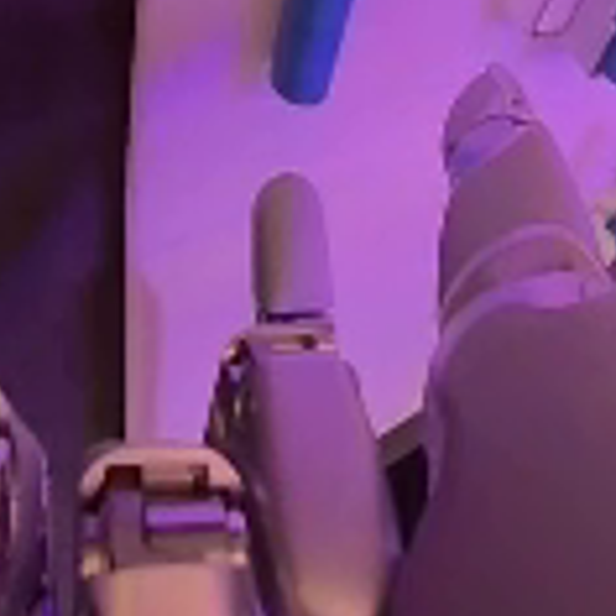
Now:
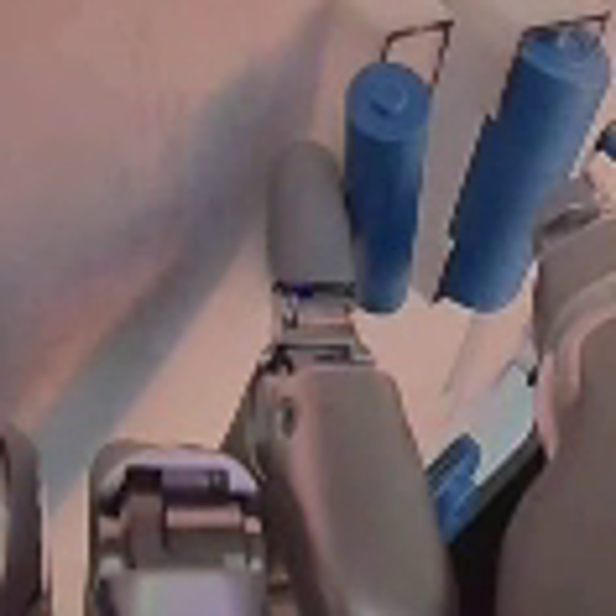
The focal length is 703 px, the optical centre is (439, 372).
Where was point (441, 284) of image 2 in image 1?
[600, 60]
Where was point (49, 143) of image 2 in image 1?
out of view
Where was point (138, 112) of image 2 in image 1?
out of view
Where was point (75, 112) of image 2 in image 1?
out of view
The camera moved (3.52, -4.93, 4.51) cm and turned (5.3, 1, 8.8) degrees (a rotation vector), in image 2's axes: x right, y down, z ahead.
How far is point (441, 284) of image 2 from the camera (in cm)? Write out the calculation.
Same point in image 1: (600, 60)
Lens distortion: too large to triangulate
Depth: about 17.7 cm
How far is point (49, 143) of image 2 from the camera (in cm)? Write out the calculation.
Same point in image 1: out of view, so can't triangulate
Depth: about 8.8 cm
